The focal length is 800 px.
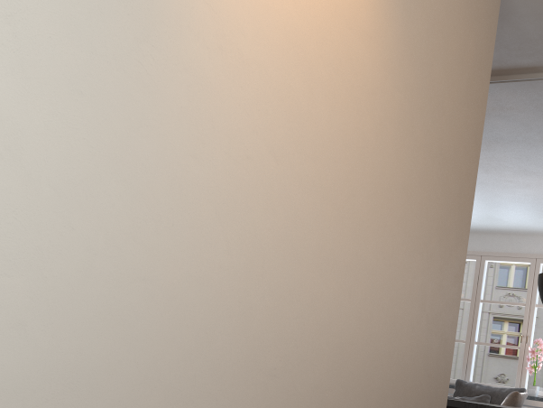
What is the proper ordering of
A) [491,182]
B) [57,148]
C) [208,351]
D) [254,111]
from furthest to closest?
[491,182]
[254,111]
[208,351]
[57,148]

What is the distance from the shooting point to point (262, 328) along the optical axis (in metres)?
2.39

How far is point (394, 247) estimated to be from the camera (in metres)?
3.15

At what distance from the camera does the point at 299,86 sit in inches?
100

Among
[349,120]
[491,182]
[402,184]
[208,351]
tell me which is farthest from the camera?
[491,182]

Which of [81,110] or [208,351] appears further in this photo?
[208,351]

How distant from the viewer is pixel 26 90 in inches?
66.2

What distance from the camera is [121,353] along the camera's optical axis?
1.90m

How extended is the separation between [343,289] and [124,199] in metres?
1.12

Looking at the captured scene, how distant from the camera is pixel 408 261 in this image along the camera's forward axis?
10.7 feet

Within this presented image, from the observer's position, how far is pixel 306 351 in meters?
2.61

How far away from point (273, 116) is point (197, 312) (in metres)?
0.65

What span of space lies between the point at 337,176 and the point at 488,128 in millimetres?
3868

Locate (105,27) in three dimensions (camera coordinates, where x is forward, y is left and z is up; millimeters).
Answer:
(1862, 371, 389)

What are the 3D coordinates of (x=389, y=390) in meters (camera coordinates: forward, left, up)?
(3.15, -0.48, -0.75)

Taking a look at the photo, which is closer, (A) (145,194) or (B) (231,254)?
(A) (145,194)

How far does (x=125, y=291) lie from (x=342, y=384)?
46.4 inches

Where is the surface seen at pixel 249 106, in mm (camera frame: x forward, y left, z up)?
(2325, 62, 271)

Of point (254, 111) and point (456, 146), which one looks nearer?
point (254, 111)

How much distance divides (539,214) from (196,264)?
24.1ft

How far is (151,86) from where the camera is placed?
78.3 inches

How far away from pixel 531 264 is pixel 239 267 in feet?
26.5

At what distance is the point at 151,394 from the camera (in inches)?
78.1
